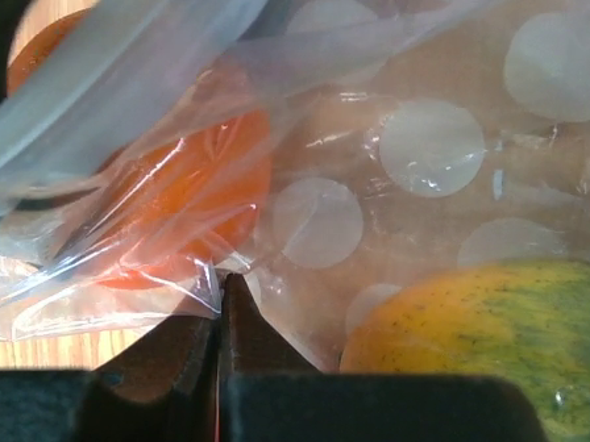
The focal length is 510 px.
Operator: Camera-to-spot at pixel (481, 190) range?
[A] 151 millimetres [B] 98 millimetres
Robot: [A]
Operator: From the camera's point of view, is the spot at pixel (260, 354) more than 50 millimetres away?
[A] Yes [B] No
Robot: [A]
Operator: Is the spot at pixel (524, 195) more than 300 millimetres from where the picture was taken?
[A] Yes [B] No
Robot: [B]
Operator: Find the depth of the spot at pixel (390, 225).
[A] 158 millimetres [B] 89 millimetres [C] 50 millimetres
Robot: [A]
